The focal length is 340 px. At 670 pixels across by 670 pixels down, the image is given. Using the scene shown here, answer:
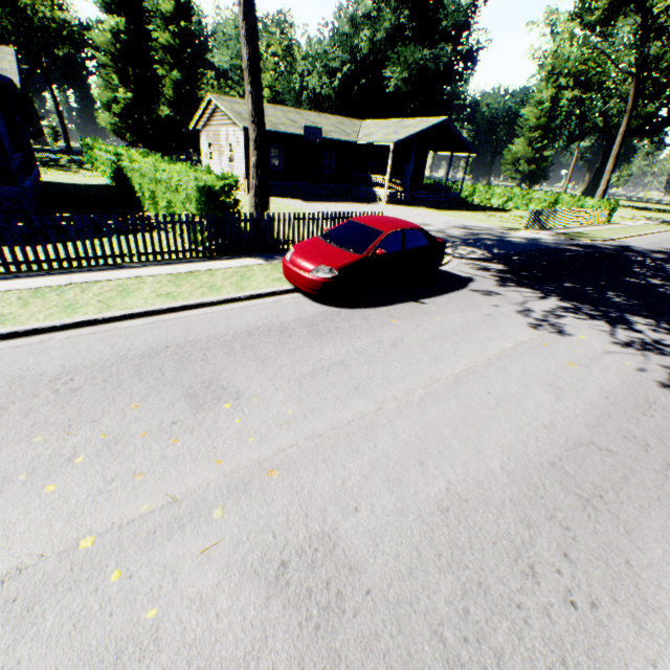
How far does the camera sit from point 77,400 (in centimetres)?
426

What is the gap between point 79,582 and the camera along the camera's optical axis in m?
2.52

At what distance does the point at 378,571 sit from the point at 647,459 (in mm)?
3817

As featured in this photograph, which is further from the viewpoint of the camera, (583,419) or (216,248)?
(216,248)

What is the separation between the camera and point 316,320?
6934 mm

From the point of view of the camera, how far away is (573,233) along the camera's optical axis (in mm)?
20844

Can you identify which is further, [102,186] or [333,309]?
[102,186]

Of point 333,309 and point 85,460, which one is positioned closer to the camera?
point 85,460

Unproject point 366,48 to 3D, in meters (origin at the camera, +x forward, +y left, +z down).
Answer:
(40.06, -3.82, -34.24)

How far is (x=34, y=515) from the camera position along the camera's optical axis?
293cm

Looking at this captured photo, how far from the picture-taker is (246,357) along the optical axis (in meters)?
5.47

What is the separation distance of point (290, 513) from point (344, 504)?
0.53 meters

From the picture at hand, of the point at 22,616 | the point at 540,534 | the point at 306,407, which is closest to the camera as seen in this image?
the point at 22,616

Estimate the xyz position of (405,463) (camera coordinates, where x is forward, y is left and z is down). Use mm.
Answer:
(3787, -799, 1450)

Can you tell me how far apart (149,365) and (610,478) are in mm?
6195

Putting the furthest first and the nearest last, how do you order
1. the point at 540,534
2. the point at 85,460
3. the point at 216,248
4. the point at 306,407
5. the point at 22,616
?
the point at 216,248
the point at 306,407
the point at 85,460
the point at 540,534
the point at 22,616

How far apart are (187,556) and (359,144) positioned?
109 ft

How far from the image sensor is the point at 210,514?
10.1ft

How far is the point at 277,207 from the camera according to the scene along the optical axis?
21.2 metres

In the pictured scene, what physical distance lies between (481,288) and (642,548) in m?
7.58

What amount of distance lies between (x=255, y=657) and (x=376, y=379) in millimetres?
3520

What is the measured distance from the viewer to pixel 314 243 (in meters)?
8.28

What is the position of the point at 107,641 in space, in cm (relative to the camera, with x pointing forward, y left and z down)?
(224, 152, 205)
